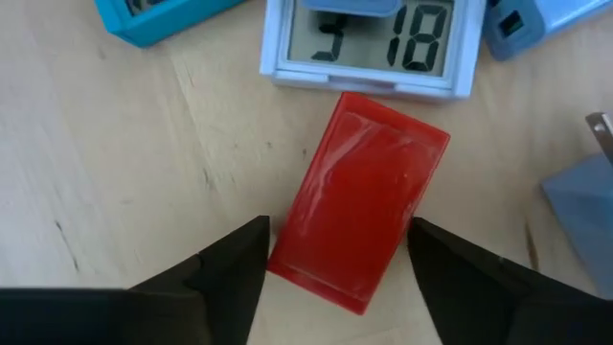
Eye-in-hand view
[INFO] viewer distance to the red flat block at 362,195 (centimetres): 8
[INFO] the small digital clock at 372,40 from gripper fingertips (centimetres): 6
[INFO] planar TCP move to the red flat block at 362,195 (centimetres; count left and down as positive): (0, -2)
